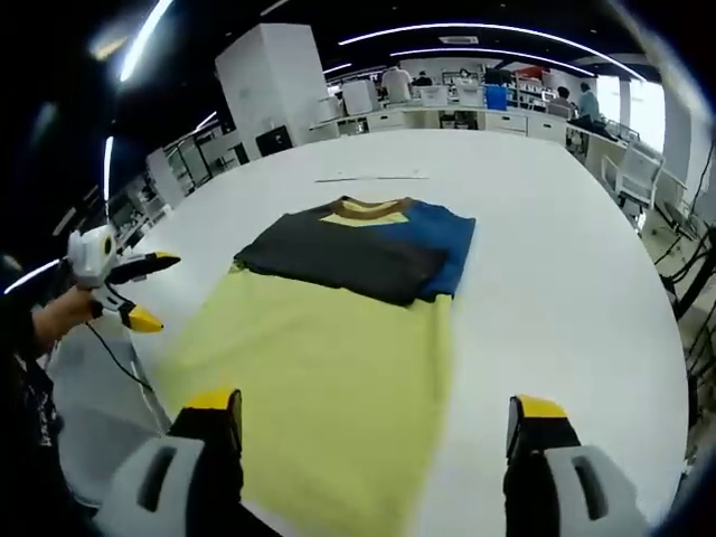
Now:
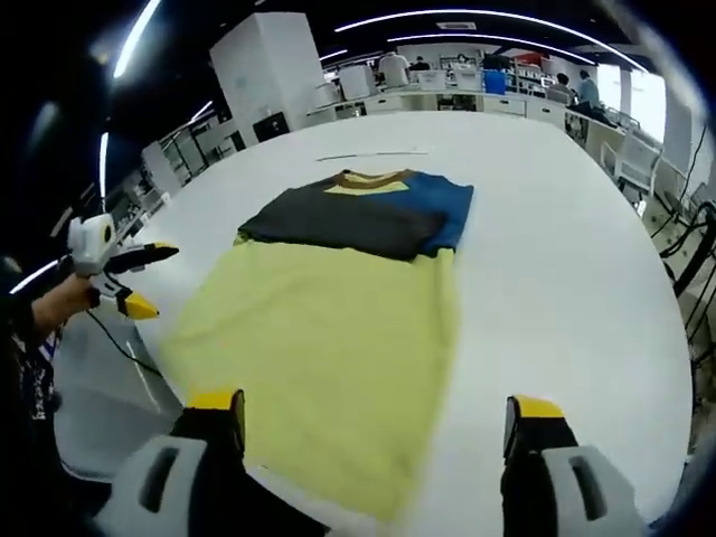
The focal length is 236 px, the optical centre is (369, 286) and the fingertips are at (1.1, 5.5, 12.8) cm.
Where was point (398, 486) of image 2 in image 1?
[389, 523]
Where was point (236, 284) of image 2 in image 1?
[232, 316]
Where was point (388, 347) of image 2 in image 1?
[382, 398]
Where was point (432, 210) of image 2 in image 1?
[431, 247]
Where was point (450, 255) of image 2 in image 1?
[448, 301]
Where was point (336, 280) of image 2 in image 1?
[330, 323]
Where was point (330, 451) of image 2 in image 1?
[323, 491]
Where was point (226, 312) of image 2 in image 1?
[222, 345]
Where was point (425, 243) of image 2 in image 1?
[424, 286]
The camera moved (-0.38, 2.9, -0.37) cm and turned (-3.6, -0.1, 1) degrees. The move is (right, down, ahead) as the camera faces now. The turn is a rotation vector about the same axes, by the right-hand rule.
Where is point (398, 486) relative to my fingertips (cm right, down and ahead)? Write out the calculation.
In image 1: (389, 523)
Lens distortion: too large to triangulate
Depth ≈ 11.0 cm
Right of the camera ≈ 1.8 cm
Down from the camera ≈ 12.7 cm
From the fingertips = (right, down, depth) − fingertips = (1.8, 12.7, 11.0) − (1.1, 5.5, 12.8) = (0.7, 7.2, -1.8) cm
Would the fingertips close on that exact spot? no
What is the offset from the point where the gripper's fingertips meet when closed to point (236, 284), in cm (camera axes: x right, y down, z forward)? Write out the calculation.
In image 1: (232, 316)
Lens distortion: too large to triangulate
Depth ≈ 27.5 cm
Right of the camera ≈ -17.5 cm
Down from the camera ≈ -0.3 cm
From the fingertips = (right, down, depth) − fingertips = (-17.5, -0.3, 27.5) − (1.1, 5.5, 12.8) = (-18.6, -5.8, 14.7) cm
Would the fingertips close on that exact spot? no
